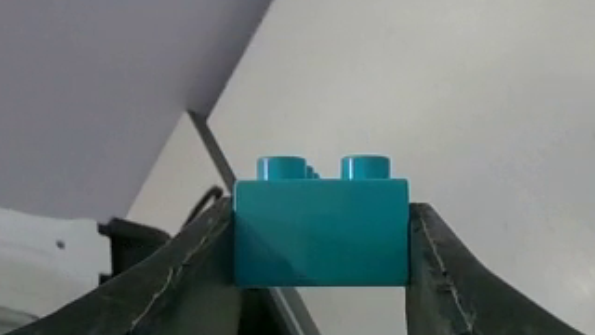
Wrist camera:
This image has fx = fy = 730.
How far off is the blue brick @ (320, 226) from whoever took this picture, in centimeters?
Roughly 13.1 cm

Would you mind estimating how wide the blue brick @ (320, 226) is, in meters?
Roughly 0.019 m

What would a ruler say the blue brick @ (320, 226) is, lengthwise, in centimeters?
Roughly 3.1 cm

